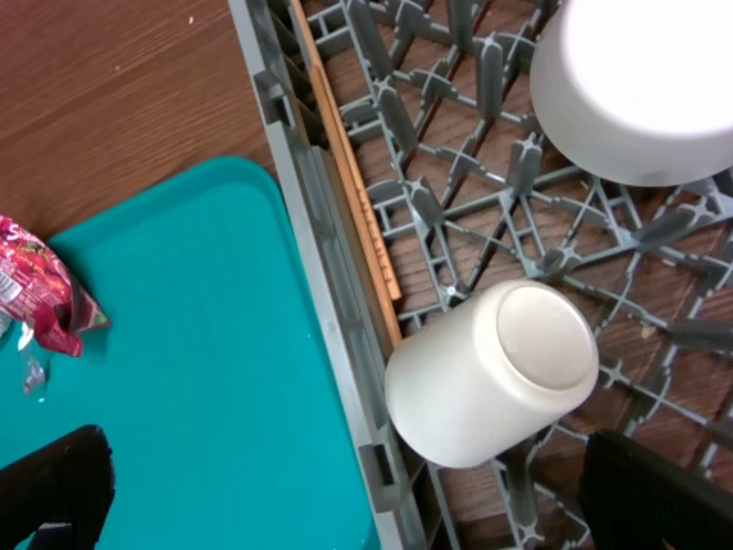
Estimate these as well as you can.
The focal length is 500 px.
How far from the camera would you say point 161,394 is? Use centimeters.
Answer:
36 cm
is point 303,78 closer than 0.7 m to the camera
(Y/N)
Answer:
Y
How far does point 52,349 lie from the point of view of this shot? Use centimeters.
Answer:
35 cm
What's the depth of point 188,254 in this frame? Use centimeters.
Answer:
36 cm
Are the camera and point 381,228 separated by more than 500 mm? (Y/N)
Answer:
N
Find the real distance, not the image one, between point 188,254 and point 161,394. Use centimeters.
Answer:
11 cm
